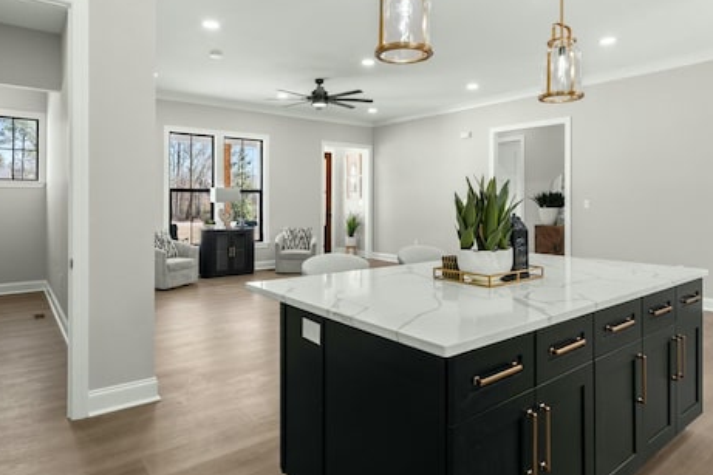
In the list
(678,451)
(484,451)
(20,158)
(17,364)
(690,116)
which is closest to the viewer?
(484,451)

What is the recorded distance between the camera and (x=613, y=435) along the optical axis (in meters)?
1.94

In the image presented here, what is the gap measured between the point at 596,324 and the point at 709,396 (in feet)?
6.40

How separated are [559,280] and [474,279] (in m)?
0.43

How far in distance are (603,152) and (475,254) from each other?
489 centimetres

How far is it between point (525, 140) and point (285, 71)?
189 inches

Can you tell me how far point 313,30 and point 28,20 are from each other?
2337 mm

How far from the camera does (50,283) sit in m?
5.83

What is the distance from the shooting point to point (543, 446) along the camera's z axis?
5.18 ft

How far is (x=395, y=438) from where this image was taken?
1454mm

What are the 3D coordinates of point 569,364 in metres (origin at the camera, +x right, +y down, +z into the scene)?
(0.73, 0.43, 1.68)

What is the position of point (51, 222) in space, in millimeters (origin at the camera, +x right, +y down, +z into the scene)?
(-3573, -189, 5535)

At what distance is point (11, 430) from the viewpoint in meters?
2.57

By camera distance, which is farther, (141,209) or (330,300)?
(141,209)

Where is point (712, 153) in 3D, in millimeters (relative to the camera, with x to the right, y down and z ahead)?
(3810, -904, 5127)

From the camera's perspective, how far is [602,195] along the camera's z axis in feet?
20.0

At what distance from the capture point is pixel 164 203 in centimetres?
734

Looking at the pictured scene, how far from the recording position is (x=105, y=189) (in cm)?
271

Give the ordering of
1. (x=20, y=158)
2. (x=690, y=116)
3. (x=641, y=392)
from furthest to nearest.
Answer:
(x=20, y=158) > (x=690, y=116) > (x=641, y=392)

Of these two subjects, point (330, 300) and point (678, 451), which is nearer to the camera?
point (330, 300)

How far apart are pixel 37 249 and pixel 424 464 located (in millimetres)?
6646

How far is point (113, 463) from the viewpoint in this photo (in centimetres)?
227

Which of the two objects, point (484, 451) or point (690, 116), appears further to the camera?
point (690, 116)
